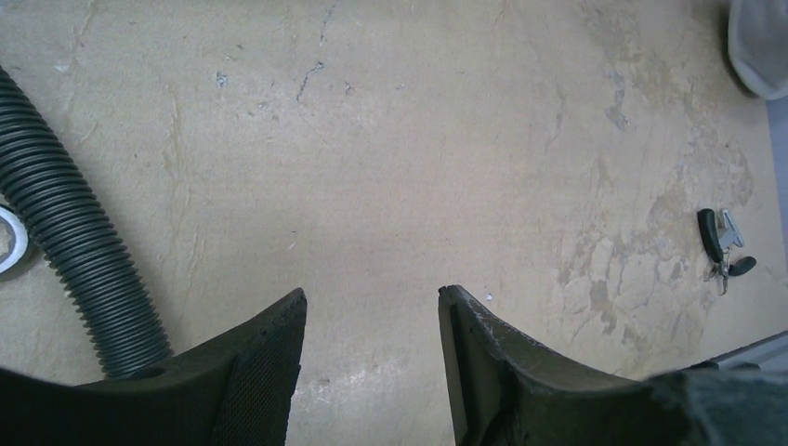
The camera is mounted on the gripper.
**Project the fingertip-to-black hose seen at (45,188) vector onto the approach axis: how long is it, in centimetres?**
2.9 centimeters

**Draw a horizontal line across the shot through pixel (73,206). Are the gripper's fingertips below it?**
yes

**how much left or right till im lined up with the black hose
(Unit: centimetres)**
left 12.5 centimeters

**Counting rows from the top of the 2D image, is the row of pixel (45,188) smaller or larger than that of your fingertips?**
smaller

